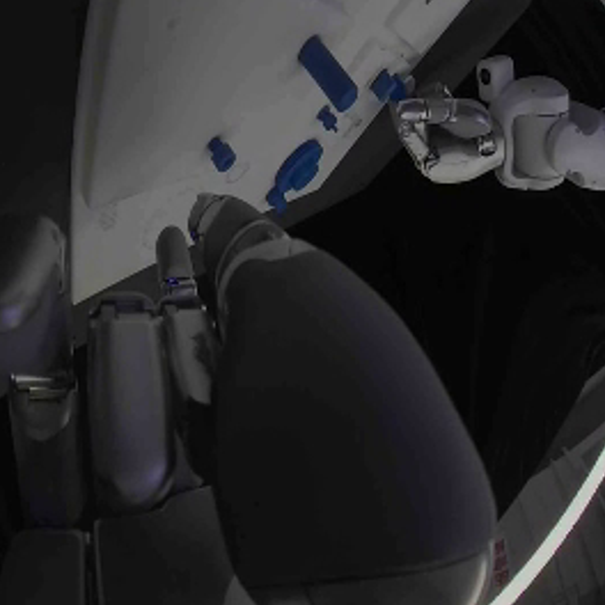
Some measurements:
From the camera, how far is the spot at pixel [76, 253]?
Answer: roughly 14.4cm
Of the spot at pixel [30, 8] and the spot at pixel [312, 200], which has the smaller depth?
Answer: the spot at pixel [30, 8]
If I'm looking through this camera, how far away is the spot at pixel [63, 74]?
Answer: roughly 7.8cm
Checking: how far is the spot at pixel [170, 65] from my camera right now?
Answer: roughly 9.4cm
What's the depth to the spot at pixel [134, 85]?
Answer: roughly 8.7cm
What's the range from the camera to the spot at pixel [276, 72]?
Answer: roughly 14.7cm
how far away is the spot at pixel [76, 253] from the spot at pixel [312, 200]
Answer: roughly 41.7cm
